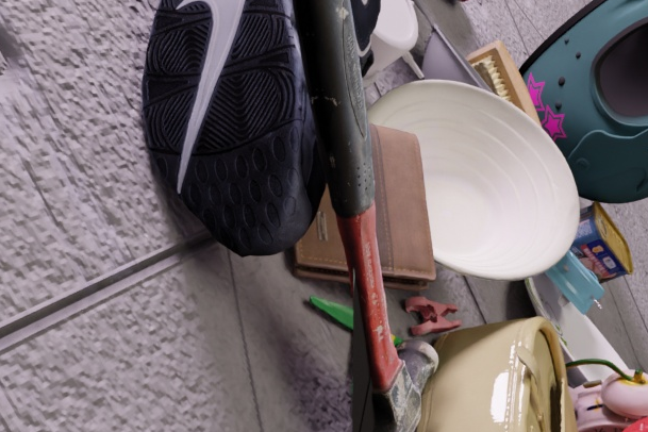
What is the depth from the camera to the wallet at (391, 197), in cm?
62.9
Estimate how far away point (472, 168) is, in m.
0.70
